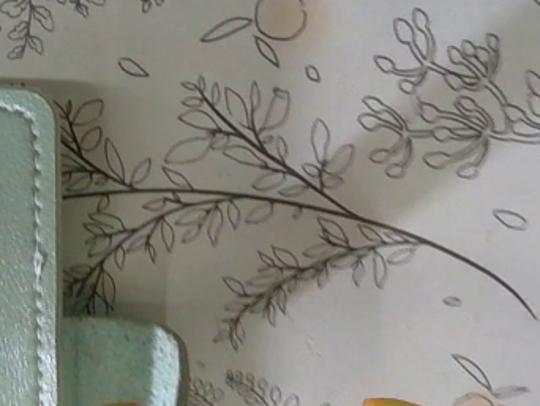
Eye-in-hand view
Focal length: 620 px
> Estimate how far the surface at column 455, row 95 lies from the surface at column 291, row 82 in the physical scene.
0.03 metres
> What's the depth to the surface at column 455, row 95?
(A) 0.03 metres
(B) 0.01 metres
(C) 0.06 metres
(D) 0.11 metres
(D) 0.11 metres
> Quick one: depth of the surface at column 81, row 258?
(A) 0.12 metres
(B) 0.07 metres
(A) 0.12 metres
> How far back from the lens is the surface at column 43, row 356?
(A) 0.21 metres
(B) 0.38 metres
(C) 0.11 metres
(C) 0.11 metres
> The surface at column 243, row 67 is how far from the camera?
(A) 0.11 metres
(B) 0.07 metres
(A) 0.11 metres
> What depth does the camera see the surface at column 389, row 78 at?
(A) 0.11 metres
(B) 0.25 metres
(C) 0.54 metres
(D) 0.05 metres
(A) 0.11 metres
